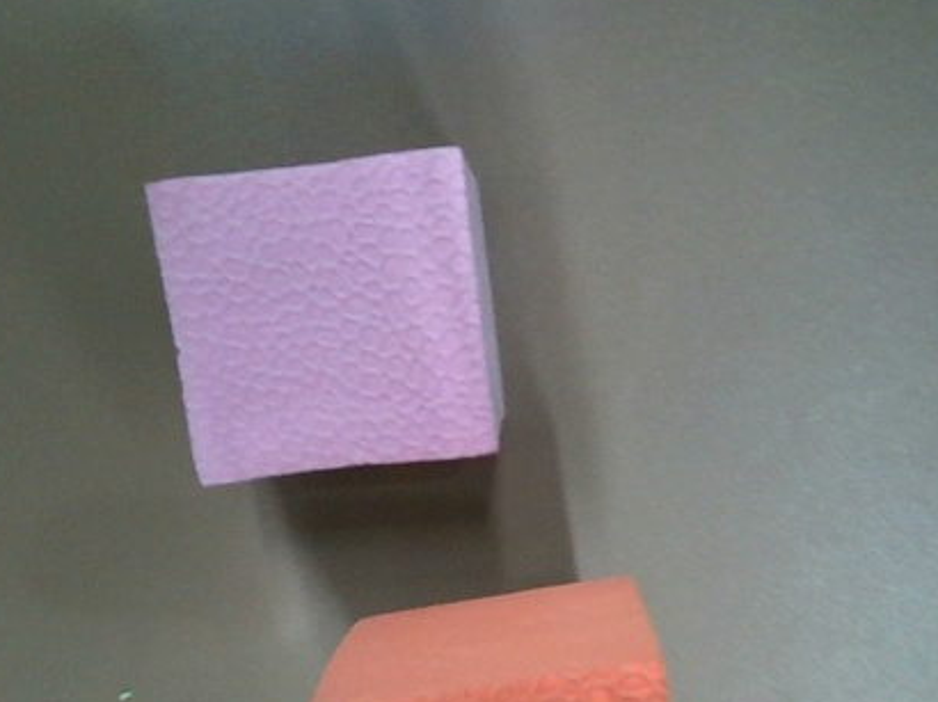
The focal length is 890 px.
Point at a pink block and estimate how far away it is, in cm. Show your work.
Location: (330, 282)
Edge pixels: (309, 168), (345, 465)
Span in the image = √((345 − 309)² + (465 − 168)²) = 299 px
Real span ≈ 5.8 cm
Depth = focal length × real span / span in the image = 890 × 5.8 / 299 = 17.3 cm
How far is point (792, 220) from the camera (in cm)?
22.4
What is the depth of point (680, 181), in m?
0.224
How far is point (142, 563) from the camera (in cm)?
24.8
